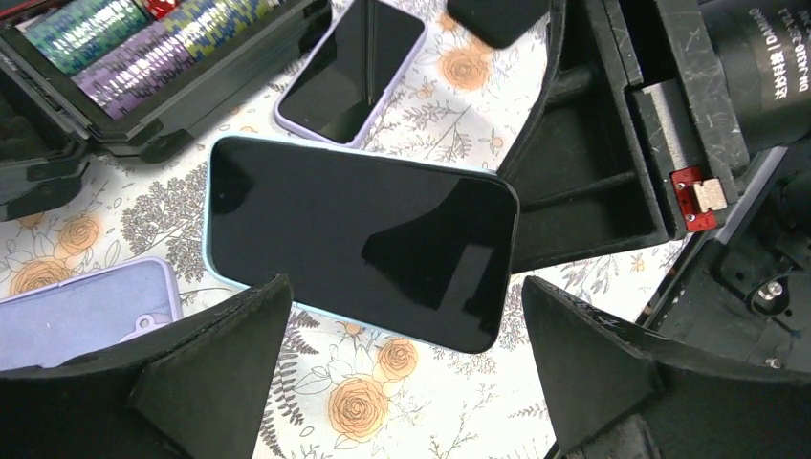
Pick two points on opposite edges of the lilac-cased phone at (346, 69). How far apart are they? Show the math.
Physical span ≈ 7.8 cm
Edges: (314, 49), (390, 97)
Span in the image = √((390 − 314)² + (97 − 49)²) = 90 px
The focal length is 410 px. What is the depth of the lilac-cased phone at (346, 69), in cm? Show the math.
Depth = focal length × physical span / span in the image = 410 × 7.8 / 90 = 35.5 cm
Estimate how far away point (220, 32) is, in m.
0.292
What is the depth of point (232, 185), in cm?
18.9
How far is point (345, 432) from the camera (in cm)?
26.7
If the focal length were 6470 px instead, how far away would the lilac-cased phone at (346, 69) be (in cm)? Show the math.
Depth = focal length × physical span / span in the image = 6470 × 7.8 / 90 = 560.7 cm
